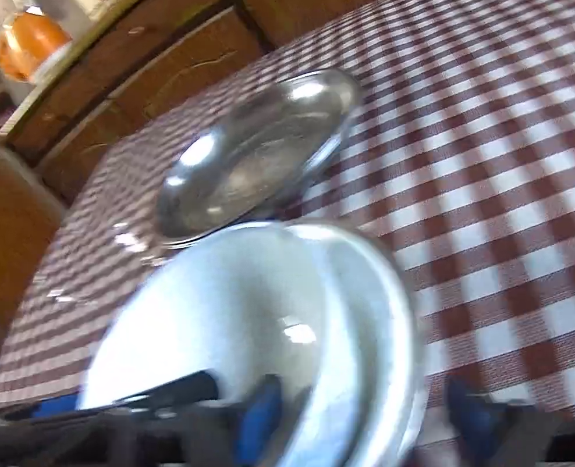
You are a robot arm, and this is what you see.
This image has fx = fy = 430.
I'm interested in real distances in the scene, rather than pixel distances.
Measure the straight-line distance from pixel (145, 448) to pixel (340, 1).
80cm.
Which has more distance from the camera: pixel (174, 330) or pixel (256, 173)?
Pixel (256, 173).
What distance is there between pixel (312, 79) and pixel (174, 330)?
30cm.
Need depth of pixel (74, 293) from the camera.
49cm.
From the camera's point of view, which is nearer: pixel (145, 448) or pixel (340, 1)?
Pixel (145, 448).
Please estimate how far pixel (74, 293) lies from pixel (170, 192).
21cm.
